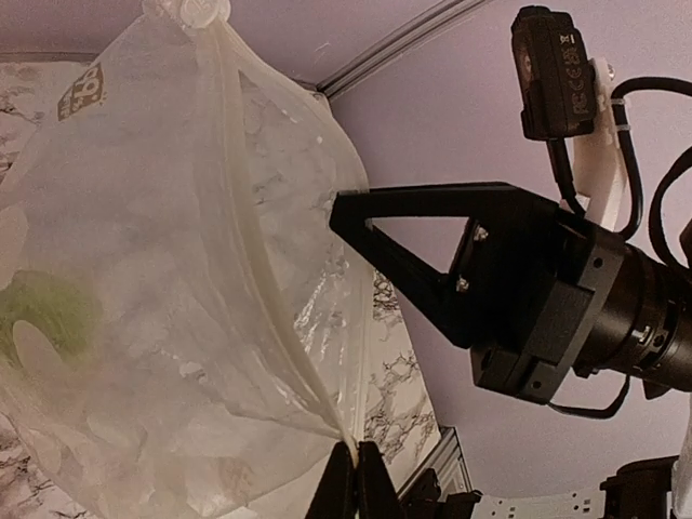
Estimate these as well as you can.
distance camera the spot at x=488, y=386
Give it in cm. 11.6 cm
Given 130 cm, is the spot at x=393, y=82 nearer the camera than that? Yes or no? yes
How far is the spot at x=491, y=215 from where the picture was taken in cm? 12.4 cm
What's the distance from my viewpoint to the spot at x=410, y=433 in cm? 57.8 cm
